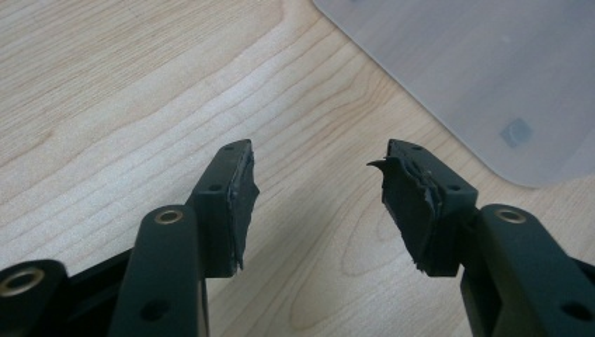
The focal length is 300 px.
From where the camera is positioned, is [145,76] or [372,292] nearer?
[372,292]

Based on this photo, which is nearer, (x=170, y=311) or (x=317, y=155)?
(x=170, y=311)

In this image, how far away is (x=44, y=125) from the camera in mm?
134

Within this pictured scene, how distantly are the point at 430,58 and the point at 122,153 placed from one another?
0.163 metres

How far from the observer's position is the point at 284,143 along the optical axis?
0.142 metres

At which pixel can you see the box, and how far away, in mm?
(484, 77), 166 mm

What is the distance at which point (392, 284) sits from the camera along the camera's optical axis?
0.415 ft

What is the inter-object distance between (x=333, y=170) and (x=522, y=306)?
0.095 m

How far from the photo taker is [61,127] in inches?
5.30

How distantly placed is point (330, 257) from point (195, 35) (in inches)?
5.08

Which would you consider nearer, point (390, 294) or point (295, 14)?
point (390, 294)

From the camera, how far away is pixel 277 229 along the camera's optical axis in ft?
0.424

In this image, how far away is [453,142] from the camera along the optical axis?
0.152 metres

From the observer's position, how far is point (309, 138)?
0.474ft

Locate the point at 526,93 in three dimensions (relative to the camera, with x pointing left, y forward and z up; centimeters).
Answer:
(-12.7, 16.5, 4.1)

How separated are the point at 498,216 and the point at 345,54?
12.0 centimetres

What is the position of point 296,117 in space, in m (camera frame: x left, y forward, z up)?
(0.000, 0.148, 0.025)

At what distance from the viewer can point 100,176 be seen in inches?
5.10
